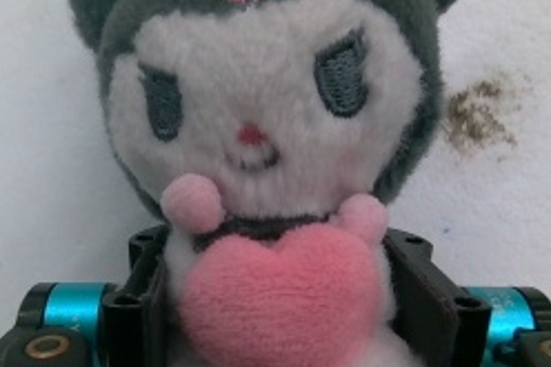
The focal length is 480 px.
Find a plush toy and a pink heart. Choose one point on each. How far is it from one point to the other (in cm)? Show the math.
Plush toy: at (269, 74), depth ≈ 5.9 cm
Pink heart: at (283, 314), depth ≈ 6.4 cm
Difference in the image plane ≈ 3.0 cm
Depth difference = 6.4 − 5.9 = 0.5 cm
Total distance = √(difference in the image plane² + depth difference²) = √(3.0² + 0.5²) = 3.0 cm
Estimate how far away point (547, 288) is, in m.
0.12
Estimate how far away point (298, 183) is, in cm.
6.4
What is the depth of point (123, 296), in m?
0.07
